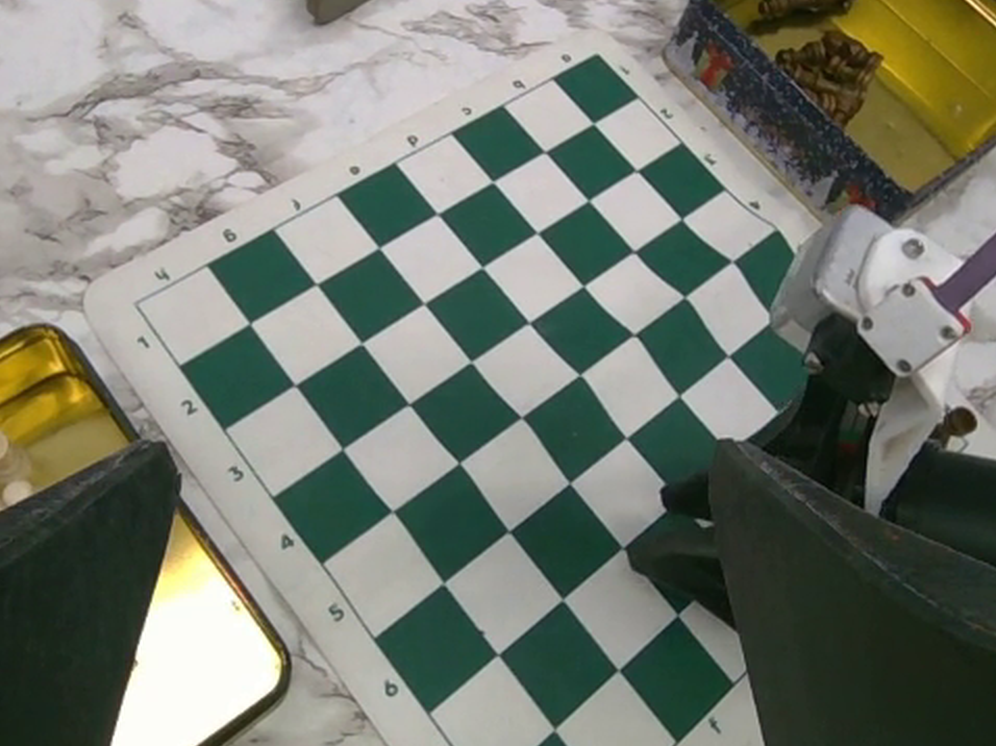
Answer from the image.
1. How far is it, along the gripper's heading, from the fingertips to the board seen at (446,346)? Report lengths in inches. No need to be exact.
8 in
